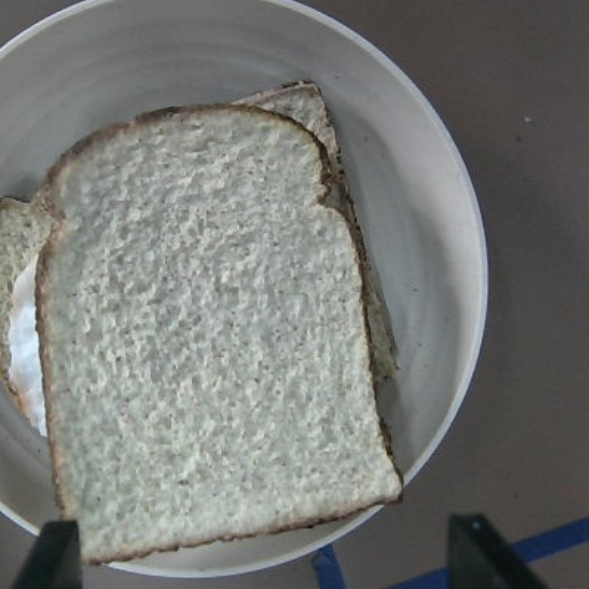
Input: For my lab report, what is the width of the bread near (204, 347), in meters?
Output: 0.102 m
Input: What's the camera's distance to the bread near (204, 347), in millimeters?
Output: 211 mm
